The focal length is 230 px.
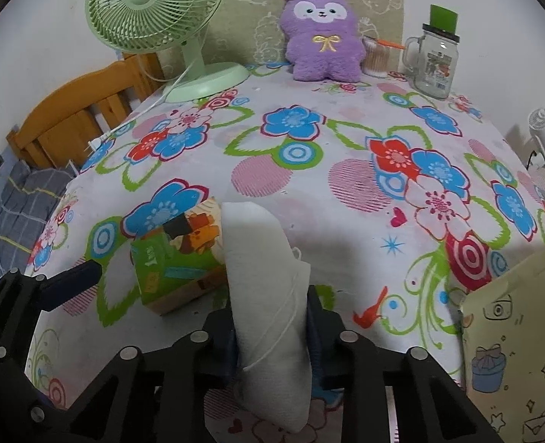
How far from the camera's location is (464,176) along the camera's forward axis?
189 millimetres

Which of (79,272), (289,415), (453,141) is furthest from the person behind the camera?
(453,141)

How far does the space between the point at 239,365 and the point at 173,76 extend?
62.7 cm

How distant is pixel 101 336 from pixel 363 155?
28.0cm

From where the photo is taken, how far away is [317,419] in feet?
0.30

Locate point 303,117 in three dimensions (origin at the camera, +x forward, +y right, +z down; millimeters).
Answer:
(265, 38, -128)

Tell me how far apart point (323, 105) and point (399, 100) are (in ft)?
0.45

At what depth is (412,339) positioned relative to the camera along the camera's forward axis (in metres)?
0.11

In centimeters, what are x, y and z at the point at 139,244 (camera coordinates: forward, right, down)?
(14.2, -9.1, 1.5)

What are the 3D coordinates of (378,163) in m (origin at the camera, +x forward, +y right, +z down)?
(0.205, 0.101, -0.056)

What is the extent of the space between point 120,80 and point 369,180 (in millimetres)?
624

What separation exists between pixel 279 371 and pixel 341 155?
0.639 ft

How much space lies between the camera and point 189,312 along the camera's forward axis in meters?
0.14

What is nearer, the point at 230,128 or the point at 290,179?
the point at 290,179

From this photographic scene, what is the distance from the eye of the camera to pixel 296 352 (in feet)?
0.28

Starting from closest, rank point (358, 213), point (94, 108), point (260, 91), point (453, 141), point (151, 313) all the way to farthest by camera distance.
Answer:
1. point (151, 313)
2. point (358, 213)
3. point (453, 141)
4. point (260, 91)
5. point (94, 108)

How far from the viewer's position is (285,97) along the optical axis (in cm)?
30.6

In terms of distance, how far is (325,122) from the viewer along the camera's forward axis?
254 millimetres

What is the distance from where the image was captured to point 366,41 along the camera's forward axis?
0.33m

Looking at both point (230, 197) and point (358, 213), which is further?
point (230, 197)

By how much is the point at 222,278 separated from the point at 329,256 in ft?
0.23

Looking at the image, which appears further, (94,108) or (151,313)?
(94,108)

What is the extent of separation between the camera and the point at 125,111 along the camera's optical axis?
514 mm
